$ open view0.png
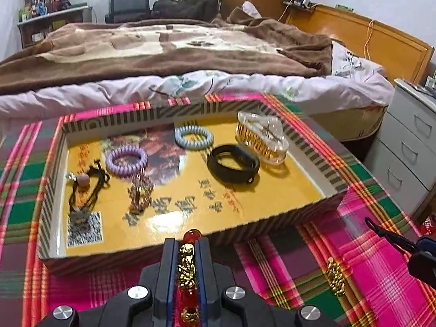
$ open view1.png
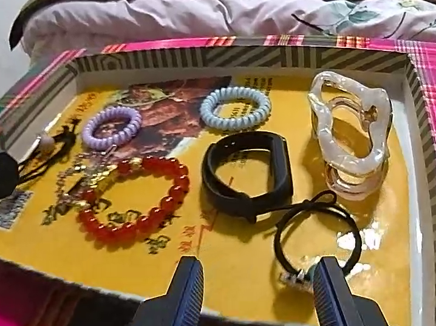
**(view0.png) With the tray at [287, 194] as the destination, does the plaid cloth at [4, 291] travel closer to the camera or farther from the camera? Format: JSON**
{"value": "farther"}

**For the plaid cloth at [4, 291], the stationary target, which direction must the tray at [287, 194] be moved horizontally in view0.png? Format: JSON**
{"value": "left"}

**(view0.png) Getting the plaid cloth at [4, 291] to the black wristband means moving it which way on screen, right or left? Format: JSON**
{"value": "right"}

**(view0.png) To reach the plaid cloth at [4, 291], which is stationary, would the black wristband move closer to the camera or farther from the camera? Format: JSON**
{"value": "closer"}

